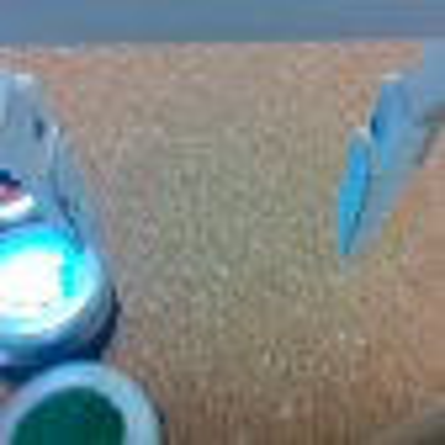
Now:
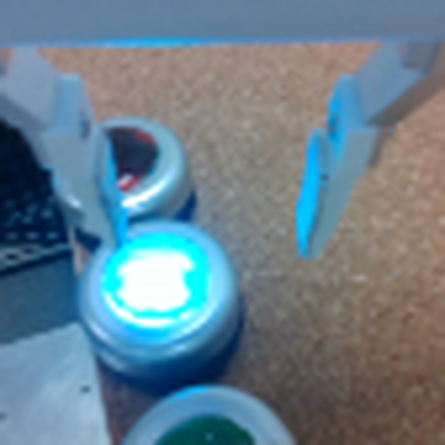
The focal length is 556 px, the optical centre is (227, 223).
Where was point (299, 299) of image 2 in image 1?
[170, 290]
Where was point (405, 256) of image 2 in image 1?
[262, 249]
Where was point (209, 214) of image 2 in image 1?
[90, 223]
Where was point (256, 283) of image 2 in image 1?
[132, 279]
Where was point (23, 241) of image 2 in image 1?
out of view
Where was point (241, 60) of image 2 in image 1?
[123, 91]
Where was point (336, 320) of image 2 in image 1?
[202, 305]
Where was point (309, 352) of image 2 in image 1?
[178, 333]
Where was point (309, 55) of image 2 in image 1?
[185, 86]
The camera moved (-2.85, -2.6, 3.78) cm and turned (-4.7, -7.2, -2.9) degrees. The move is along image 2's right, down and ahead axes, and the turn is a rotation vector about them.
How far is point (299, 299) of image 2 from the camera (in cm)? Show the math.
In image 1: (170, 290)
Lens distortion: small
Without the rotation = (170, 290) rotated by (4.7, 7.2, 2.9) degrees = (238, 243)
Parallax in x = 238 - 299 = -61 px
Pixels from centre = 238 - 227 = 11 px
Depth = (focal length * move right - pixels from centre * move ahead) / parallax = (556 * (-2.85) - 11 * 3.78) / (-61) = (-1584.6 - 41.58) / (-61) = -1626.18 / (-61) = 26.7 cm
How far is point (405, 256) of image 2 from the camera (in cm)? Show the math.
In image 1: (262, 249)
Lens distortion: small
Without the rotation = (262, 249) rotated by (4.7, 7.2, 2.9) degrees = (333, 207)
Parallax in x = 333 - 405 = -72 px
Pixels from centre = 333 - 227 = 106 px
Depth = (focal length * move right - pixels from centre * move ahead) / parallax = (556 * (-2.85) - 106 * 3.78) / (-72) = (-1584.6 - 400.68) / (-72) = -1985.28 / (-72) = 27.6 cm
